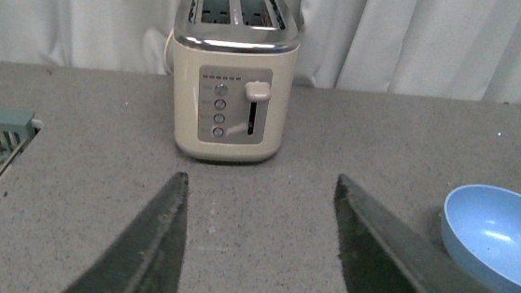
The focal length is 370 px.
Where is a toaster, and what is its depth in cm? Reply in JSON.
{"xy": [233, 41], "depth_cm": 41.1}
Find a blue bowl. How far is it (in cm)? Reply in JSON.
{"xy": [482, 214], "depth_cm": 43.3}
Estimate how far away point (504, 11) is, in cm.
61.8
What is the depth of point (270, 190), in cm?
48.2
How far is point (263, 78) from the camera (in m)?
0.43
